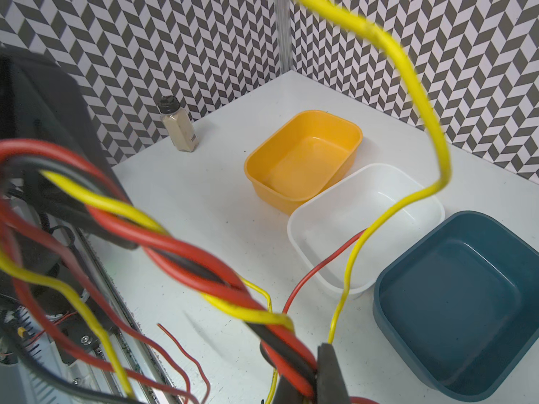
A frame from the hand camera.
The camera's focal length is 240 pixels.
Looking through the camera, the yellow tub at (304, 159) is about 60.6 cm away.
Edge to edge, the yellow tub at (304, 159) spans 26.0 cm.
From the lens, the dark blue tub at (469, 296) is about 37.0 cm away.
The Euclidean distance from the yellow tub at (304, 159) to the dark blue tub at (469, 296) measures 42.6 cm.
